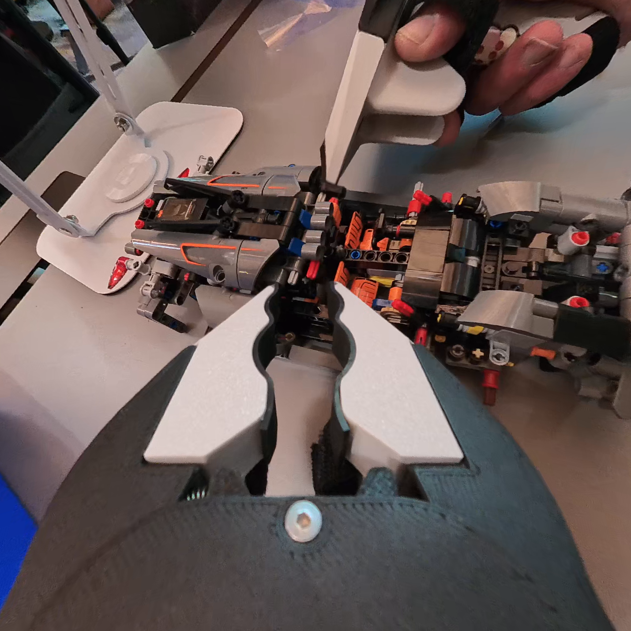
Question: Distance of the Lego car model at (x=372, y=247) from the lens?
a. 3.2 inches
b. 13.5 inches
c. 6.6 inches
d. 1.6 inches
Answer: c

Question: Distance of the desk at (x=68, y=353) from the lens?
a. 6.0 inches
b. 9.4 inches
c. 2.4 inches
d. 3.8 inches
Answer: b

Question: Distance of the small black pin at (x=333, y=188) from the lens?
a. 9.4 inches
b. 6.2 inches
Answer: b

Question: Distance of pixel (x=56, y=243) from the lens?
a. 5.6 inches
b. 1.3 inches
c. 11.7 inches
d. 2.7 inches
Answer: c

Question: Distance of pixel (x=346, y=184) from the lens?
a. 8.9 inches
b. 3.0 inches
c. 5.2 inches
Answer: a

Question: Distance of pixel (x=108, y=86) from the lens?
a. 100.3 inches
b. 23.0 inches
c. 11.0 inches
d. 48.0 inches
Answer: c

